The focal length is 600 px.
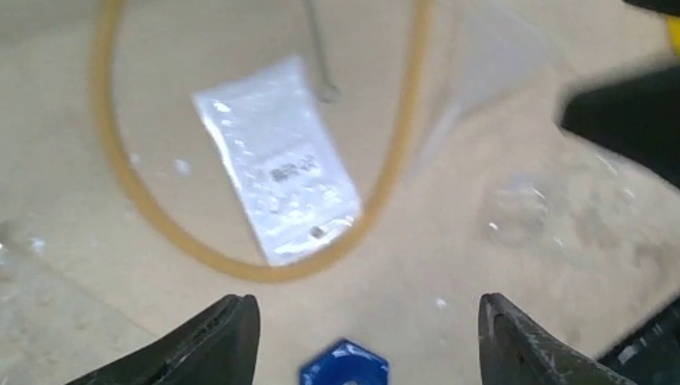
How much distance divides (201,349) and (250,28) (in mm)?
232

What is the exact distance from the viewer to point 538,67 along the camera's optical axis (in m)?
0.373

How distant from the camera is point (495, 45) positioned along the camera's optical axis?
361 millimetres

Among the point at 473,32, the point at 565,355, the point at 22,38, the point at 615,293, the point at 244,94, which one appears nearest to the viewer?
the point at 565,355

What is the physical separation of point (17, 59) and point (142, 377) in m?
0.230

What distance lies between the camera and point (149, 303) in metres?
0.295

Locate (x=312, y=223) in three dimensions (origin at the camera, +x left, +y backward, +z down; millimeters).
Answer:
(13, -320, 17)

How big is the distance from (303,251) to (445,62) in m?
0.138

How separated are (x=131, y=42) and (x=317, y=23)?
9.2 centimetres

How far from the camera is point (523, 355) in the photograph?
3.85 inches

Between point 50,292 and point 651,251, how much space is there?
1.236 ft

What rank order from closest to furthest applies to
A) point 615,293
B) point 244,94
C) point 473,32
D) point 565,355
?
1. point 565,355
2. point 244,94
3. point 473,32
4. point 615,293

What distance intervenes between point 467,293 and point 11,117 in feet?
0.829

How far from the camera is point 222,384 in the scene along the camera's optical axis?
0.119 meters

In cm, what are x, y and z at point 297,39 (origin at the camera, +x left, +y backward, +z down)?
(2.1, -31.8, -7.9)

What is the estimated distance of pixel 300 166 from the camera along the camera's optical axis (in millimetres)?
316

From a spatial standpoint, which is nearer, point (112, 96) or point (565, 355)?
point (565, 355)

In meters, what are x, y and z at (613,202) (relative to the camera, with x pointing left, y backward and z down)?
(-0.190, -0.397, 0.007)

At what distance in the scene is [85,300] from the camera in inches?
11.23

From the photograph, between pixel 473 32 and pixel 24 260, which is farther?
pixel 473 32

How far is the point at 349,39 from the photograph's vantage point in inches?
12.91

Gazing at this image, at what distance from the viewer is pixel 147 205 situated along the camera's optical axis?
293mm

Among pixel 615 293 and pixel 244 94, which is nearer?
pixel 244 94
